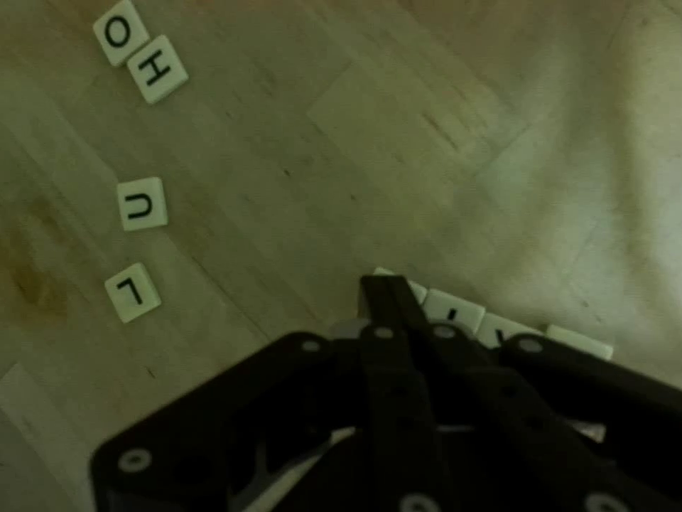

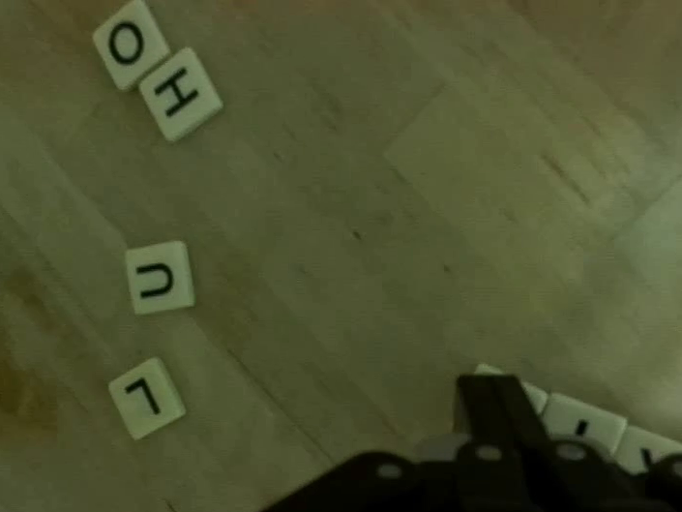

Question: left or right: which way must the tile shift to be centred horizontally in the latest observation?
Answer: right

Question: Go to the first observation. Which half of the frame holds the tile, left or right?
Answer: left

